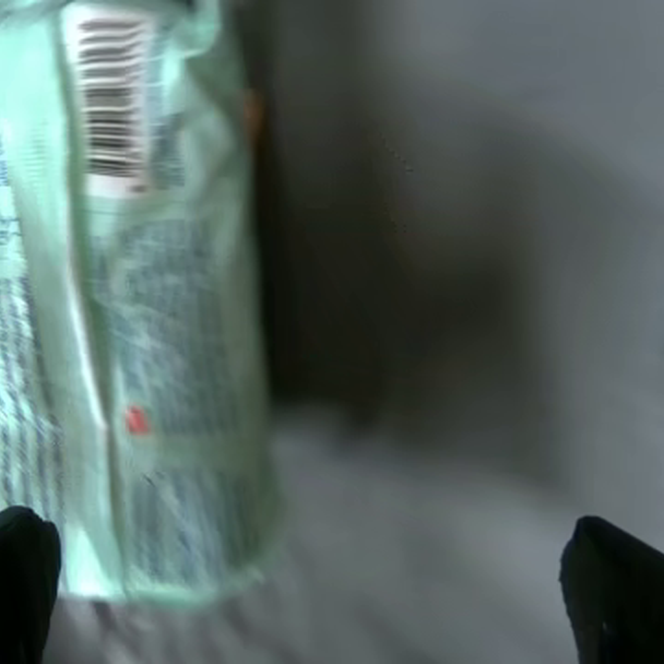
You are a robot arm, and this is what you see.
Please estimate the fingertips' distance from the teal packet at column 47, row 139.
7.8 cm in a straight line.
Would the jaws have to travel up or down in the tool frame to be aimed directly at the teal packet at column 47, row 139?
It's up.
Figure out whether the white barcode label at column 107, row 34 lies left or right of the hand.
Left, I think.
